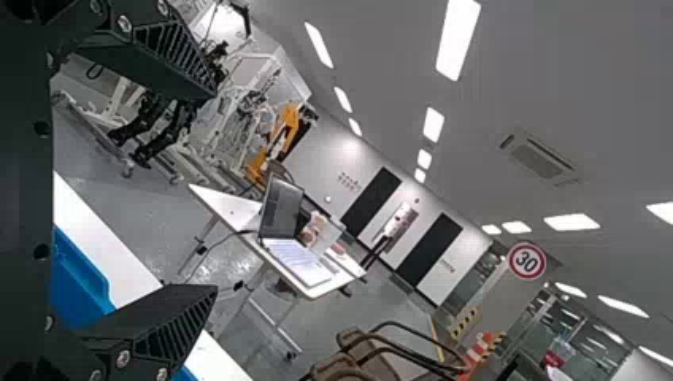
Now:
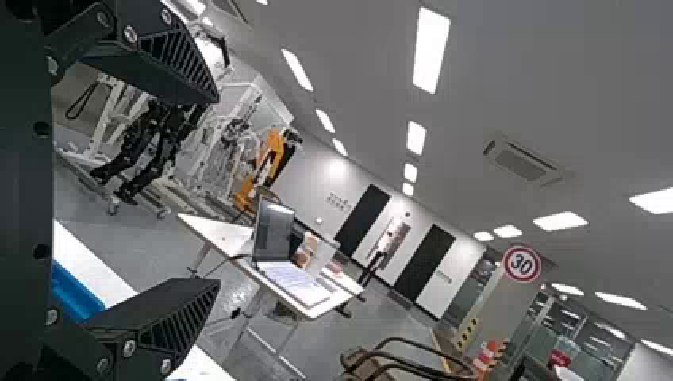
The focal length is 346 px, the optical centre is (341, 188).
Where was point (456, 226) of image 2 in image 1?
[465, 217]
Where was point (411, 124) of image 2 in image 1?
[430, 111]
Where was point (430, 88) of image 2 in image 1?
[454, 75]
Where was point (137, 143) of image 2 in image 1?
[154, 108]
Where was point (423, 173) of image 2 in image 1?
[436, 161]
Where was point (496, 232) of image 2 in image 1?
[504, 227]
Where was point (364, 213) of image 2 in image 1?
[373, 195]
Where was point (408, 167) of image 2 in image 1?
[422, 154]
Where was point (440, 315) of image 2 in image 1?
[439, 302]
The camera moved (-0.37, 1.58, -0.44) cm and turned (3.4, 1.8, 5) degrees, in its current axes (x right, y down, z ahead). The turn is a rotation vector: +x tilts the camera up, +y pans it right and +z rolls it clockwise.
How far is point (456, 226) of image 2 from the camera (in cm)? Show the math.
Match in image 1: (465, 217)
Lens distortion: small
Without the rotation = (465, 217) rotated by (-3.4, -1.8, -5) degrees = (456, 227)
Shift in y = 227 - 226 = 1 px, too small to triangulate
Depth ≈ 898.0 cm
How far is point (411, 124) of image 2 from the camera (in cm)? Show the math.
Match in image 1: (430, 111)
Lens distortion: small
Without the rotation = (430, 111) rotated by (-3.4, -1.8, -5) degrees = (412, 126)
Shift in y = 126 - 124 = 2 px, too small to triangulate
Depth ≈ 505.2 cm
